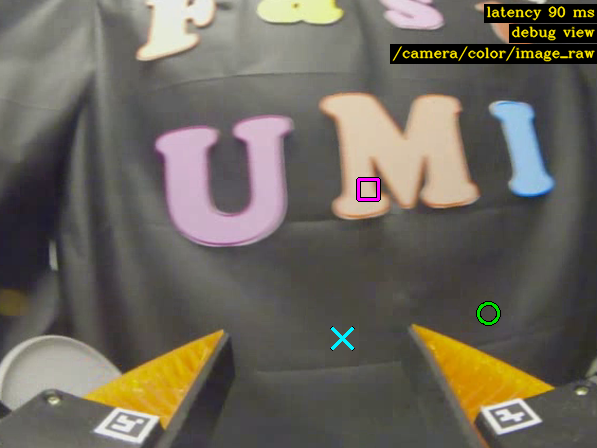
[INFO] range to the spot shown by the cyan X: 736 mm.
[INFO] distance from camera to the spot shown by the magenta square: 782 mm.
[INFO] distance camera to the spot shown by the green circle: 744 mm.
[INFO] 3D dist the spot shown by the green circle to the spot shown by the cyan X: 372 mm.
